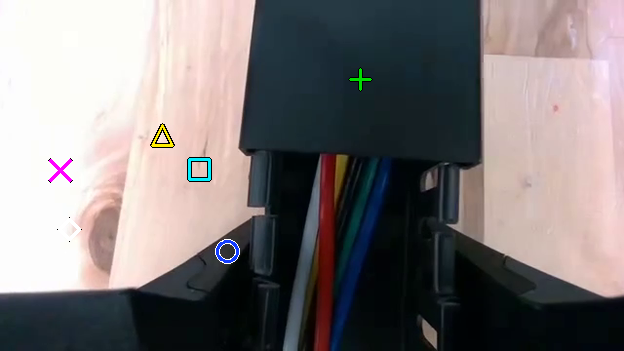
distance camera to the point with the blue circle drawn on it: 8 centimeters
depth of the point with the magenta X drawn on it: 11 centimeters
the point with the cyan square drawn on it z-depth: 11 centimeters
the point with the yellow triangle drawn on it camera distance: 11 centimeters
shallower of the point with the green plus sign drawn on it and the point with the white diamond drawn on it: the point with the green plus sign drawn on it
